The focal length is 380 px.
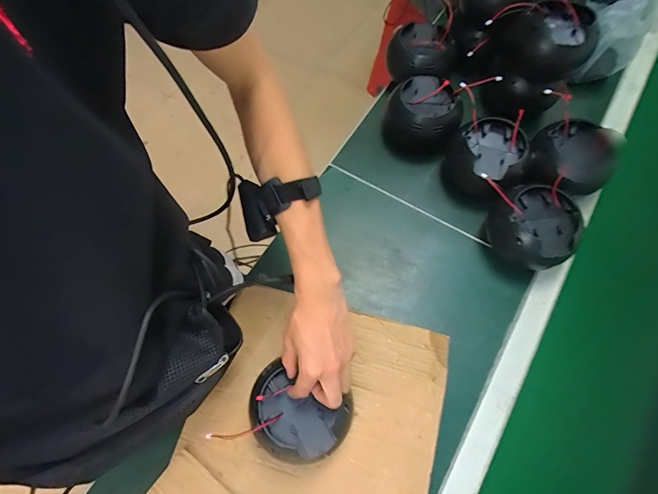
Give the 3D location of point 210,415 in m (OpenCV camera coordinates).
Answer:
(-0.169, 0.239, 0.536)

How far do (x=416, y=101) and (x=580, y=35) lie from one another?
25.8 centimetres

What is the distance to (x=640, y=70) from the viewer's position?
0.736 m

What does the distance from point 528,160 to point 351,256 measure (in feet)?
1.089

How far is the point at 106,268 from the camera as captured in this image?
288mm

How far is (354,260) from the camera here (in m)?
0.631

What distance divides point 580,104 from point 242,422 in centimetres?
82.5

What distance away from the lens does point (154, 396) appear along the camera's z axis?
381mm

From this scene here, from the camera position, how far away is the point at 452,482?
0.504 m

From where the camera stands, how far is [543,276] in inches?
23.50

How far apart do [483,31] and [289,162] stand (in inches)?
21.39

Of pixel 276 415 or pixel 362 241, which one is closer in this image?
pixel 276 415

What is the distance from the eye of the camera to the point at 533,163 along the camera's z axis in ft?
2.050

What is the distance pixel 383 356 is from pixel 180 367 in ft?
0.949

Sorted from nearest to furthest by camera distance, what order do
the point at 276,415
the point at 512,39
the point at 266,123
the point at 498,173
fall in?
1. the point at 266,123
2. the point at 276,415
3. the point at 498,173
4. the point at 512,39

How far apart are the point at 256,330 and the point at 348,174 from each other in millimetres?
321

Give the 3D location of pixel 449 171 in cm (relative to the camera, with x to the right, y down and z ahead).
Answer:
(21.2, -13.4, 66.7)

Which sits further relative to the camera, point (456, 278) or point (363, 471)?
point (456, 278)

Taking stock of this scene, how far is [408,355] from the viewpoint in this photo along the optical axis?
555mm

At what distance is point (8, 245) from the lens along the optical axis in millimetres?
236

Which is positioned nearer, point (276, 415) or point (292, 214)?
point (292, 214)

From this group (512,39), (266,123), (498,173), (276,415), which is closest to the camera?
(266,123)

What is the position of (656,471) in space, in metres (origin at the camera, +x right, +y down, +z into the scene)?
(0.399, 0.273, 0.461)
